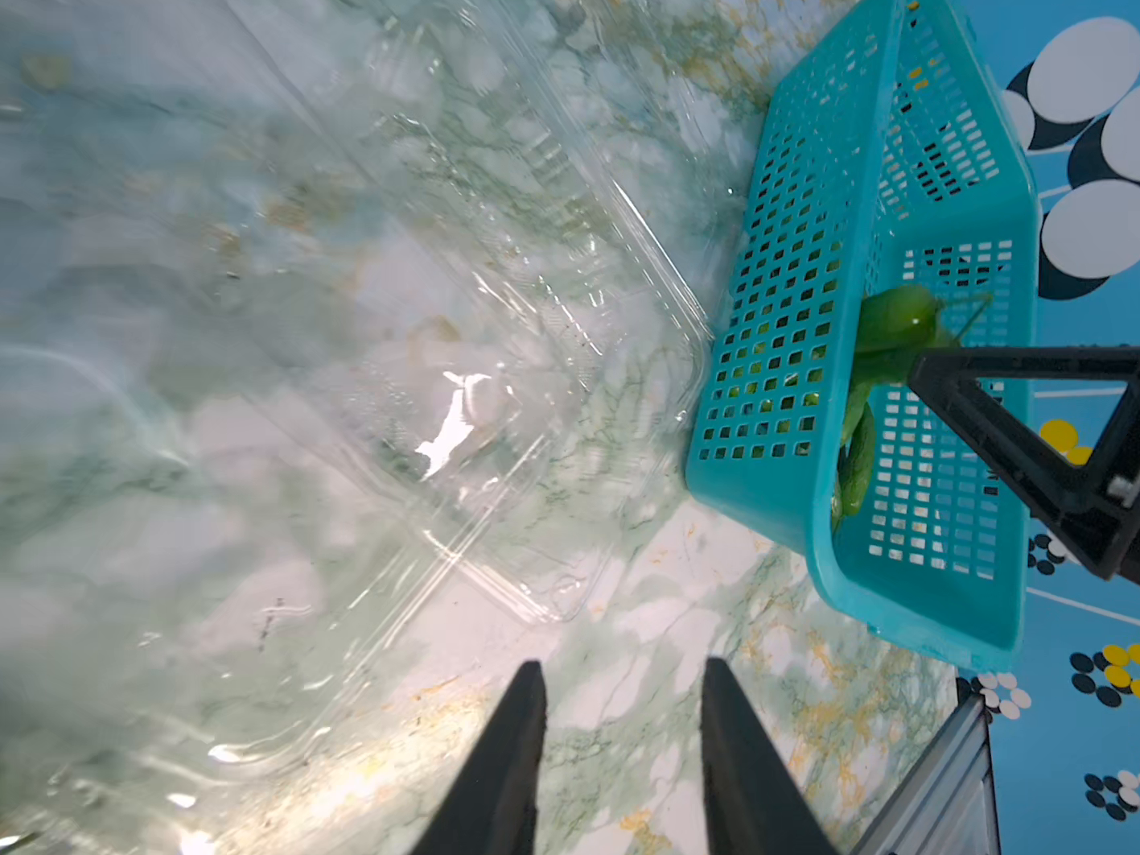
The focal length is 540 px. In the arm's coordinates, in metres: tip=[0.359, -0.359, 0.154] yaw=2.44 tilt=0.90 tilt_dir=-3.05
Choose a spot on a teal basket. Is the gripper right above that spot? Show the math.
Teal basket: at (863, 232)
Where the gripper would land: (367, 570)
Offset right in the picture ≈ 0.163 m
Offset up in the picture ≈ 0.127 m
Picture right, in the arm's axes = (cos(yaw), sin(yaw)) = (cos(2.44), sin(2.44)) = (-0.764, 0.645)
Picture up, in the arm's axes = (-sin(yaw), cos(yaw)) = (-0.645, -0.764)
Move = offset right * picture right + offset up * picture up = 0.163 * (-0.764, 0.645) + 0.127 * (-0.645, -0.764) = (-0.206, 0.008) m
Target = tip + move = (0.359, -0.359) + (-0.206, 0.008) = (0.153, -0.351) m
Distance to move = sqrt((-0.206)^2 + 0.008^2) = 0.206 m
Lined up (within 0.02 m)? 0.206 >= 0.02, so no
